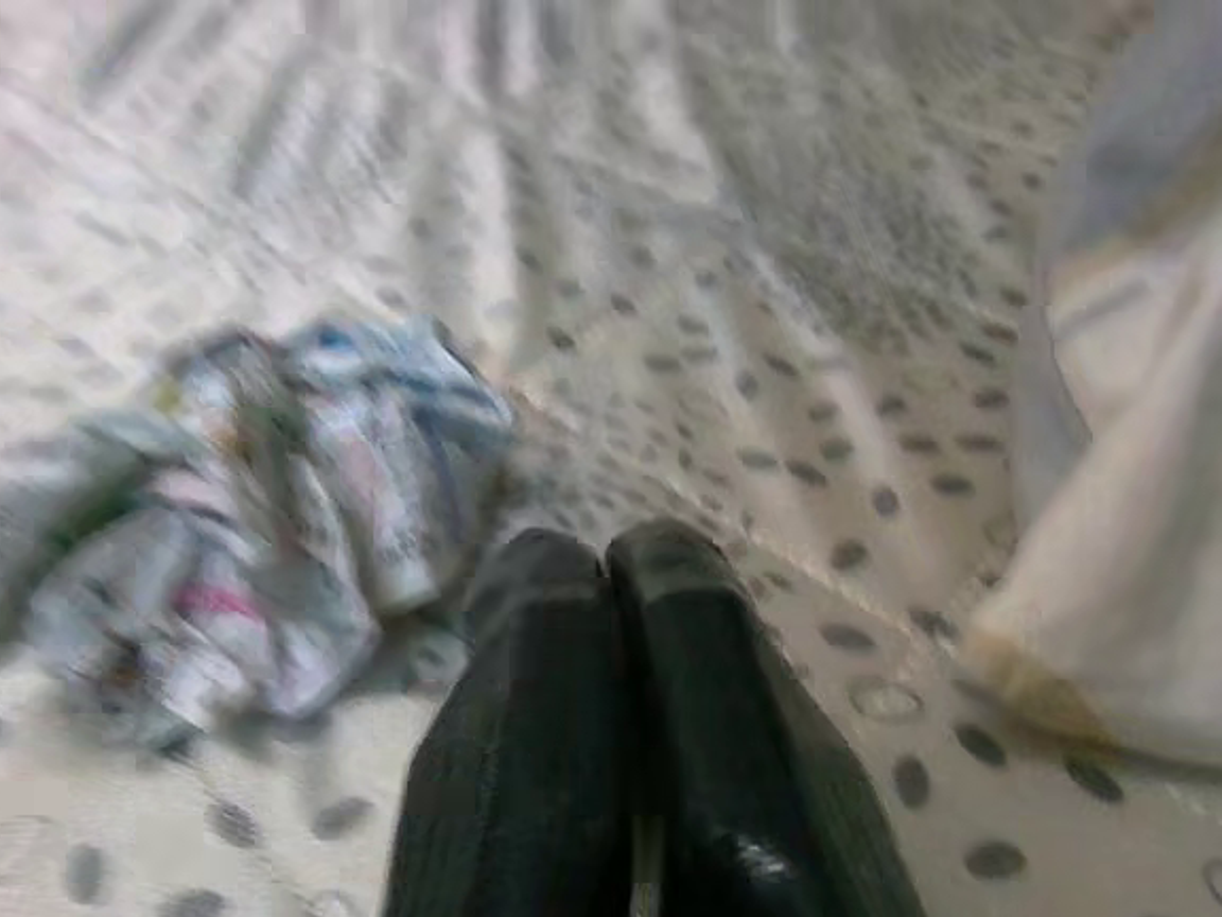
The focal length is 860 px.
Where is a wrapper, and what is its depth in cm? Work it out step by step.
Location: (234, 531)
Endpoints: (62, 687), (438, 325)
Apparent size = √((438 − 62)² + (687 − 325)²) = 522 px
Actual size ≈ 9.5 cm
Distance = focal length × actual size ÷ apparent size = 860 × 9.5 ÷ 522 = 15.7 cm
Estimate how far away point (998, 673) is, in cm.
12.9
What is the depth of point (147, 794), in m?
0.135
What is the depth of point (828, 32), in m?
0.336
